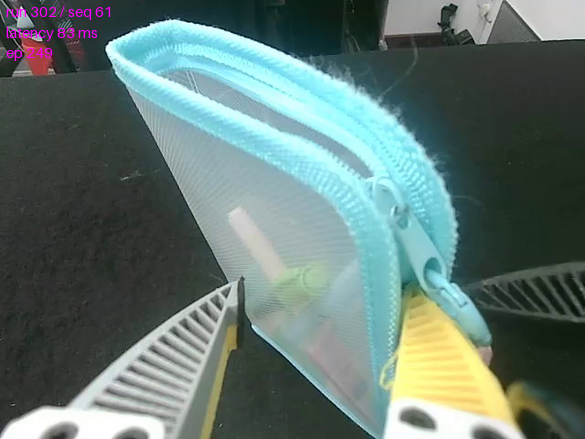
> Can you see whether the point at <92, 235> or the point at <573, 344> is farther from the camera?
the point at <92, 235>
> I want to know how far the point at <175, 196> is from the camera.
39.3 centimetres
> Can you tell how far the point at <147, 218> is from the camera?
37.9 centimetres
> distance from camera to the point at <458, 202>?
36.2 centimetres
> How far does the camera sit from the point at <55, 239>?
37.4 centimetres
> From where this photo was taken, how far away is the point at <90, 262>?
35.4 centimetres
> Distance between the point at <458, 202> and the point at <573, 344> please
13.6 centimetres
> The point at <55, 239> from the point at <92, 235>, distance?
3.4 centimetres
